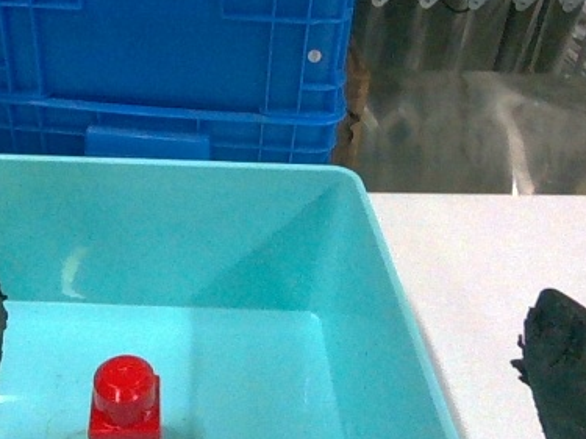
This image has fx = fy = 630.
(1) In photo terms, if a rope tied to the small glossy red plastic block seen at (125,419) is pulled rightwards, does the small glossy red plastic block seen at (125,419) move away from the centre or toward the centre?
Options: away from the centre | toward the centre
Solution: toward the centre
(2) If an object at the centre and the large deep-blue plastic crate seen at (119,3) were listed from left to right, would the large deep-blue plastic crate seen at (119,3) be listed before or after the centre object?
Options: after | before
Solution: before
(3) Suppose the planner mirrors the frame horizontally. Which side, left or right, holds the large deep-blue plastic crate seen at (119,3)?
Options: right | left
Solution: right
